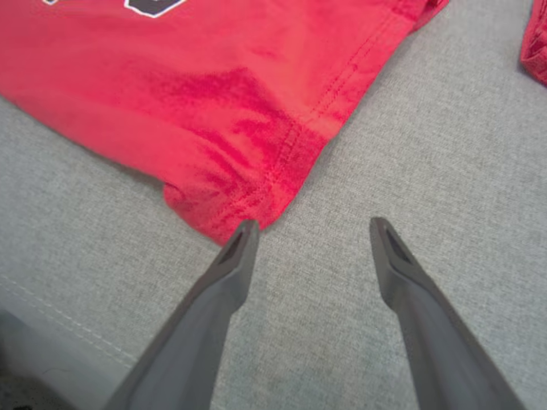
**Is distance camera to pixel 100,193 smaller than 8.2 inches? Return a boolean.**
true

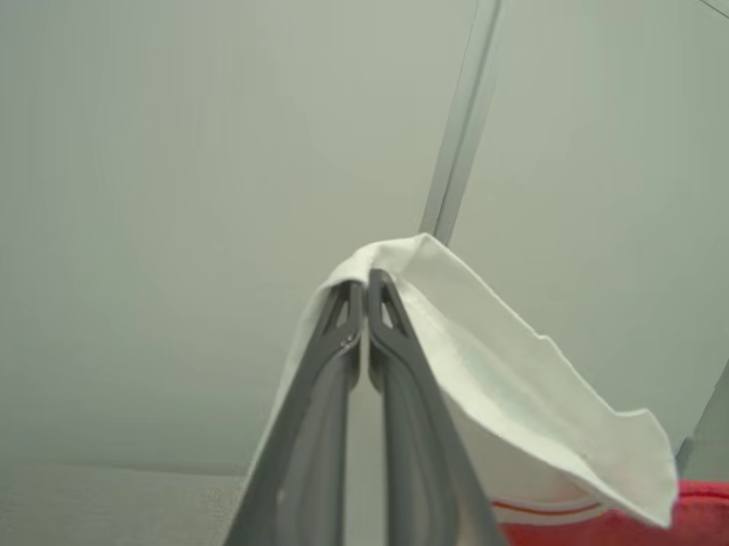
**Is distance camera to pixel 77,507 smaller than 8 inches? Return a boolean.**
false

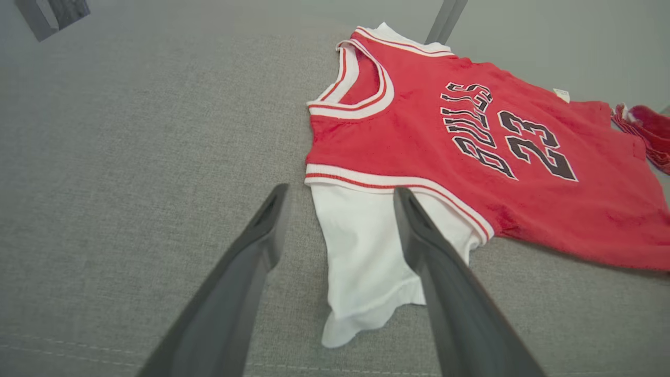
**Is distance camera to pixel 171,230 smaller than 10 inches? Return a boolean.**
true

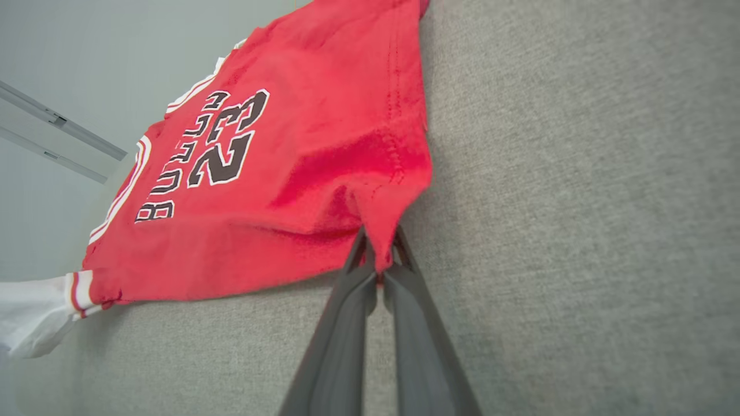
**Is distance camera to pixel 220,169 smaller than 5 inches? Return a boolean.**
false

